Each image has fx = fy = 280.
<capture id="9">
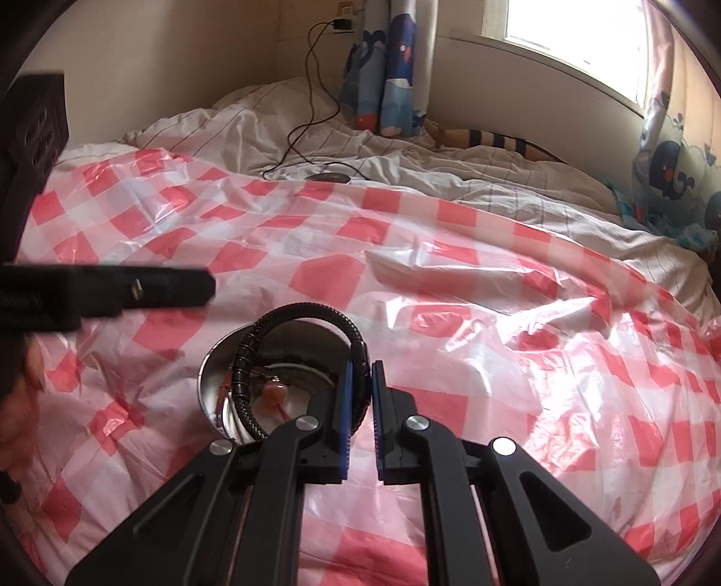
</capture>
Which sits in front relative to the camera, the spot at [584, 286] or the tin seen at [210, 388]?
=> tin seen at [210, 388]
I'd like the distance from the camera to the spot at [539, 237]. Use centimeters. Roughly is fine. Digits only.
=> 33
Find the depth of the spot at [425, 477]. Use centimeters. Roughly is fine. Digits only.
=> 6
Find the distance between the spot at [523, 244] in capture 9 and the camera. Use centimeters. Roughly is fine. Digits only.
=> 33
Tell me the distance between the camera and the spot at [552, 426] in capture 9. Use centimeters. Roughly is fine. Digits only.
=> 16
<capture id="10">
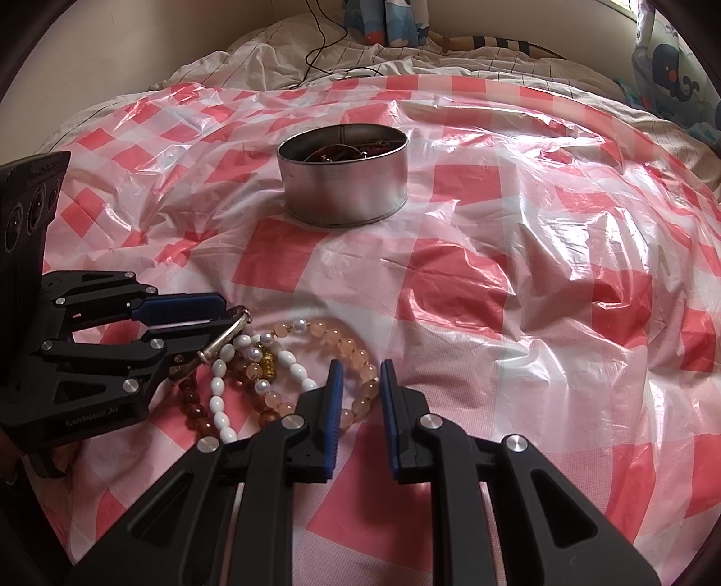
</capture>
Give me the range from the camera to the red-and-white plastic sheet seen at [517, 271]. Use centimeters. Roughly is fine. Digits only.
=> 14
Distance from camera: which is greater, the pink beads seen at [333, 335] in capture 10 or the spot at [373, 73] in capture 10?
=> spot at [373, 73] in capture 10
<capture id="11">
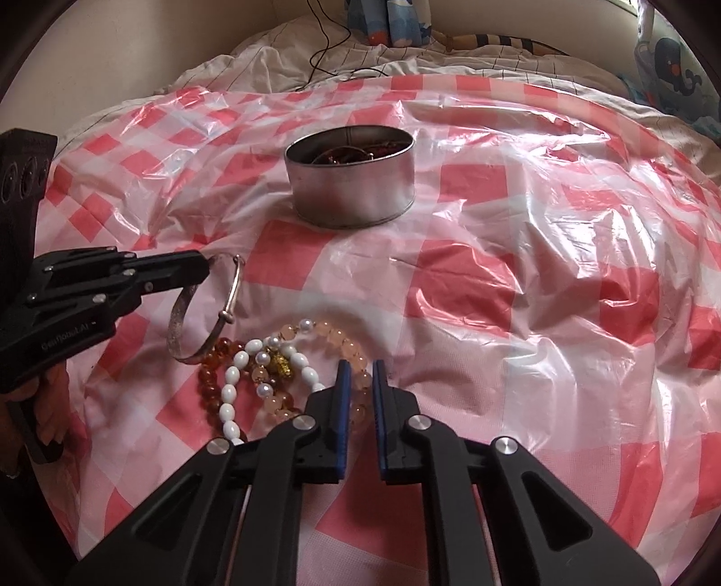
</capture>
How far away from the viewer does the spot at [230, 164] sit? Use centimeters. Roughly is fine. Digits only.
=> 25
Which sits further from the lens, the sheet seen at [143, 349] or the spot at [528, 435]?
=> sheet seen at [143, 349]
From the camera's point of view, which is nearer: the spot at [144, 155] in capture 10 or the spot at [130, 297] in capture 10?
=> spot at [130, 297] in capture 10
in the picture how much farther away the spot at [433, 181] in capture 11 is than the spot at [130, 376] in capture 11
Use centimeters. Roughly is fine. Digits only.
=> 8
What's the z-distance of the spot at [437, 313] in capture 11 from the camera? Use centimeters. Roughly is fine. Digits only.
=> 13
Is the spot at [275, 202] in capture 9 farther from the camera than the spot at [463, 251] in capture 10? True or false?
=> true
